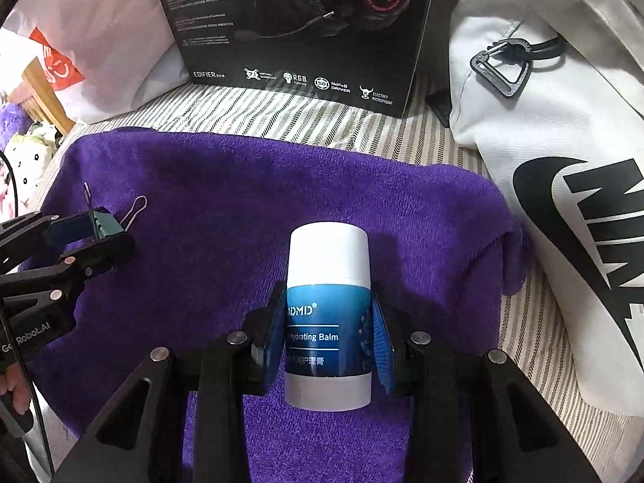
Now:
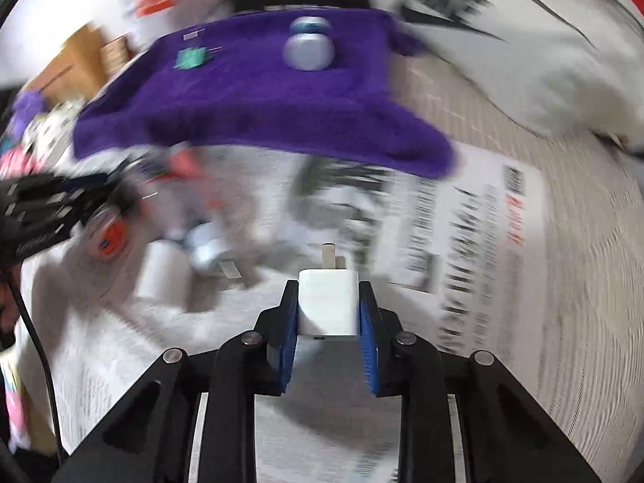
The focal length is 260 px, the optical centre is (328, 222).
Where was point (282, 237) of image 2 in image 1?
out of view
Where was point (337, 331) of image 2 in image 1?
moved
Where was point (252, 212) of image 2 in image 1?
out of view
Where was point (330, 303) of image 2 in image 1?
moved
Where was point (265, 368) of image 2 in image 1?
on the gripper
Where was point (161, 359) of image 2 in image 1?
on the gripper
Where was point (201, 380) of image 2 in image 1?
on the gripper
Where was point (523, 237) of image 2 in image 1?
out of view
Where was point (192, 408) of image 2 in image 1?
on the gripper
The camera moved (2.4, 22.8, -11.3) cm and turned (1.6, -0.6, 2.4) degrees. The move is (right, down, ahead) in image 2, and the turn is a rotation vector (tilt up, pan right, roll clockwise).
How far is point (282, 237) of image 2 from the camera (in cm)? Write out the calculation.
In image 1: out of view, so can't triangulate
Depth ≈ 14.5 cm
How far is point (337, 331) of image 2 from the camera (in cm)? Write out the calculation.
In image 1: it moved, so can't triangulate
Depth ≈ 9.6 cm
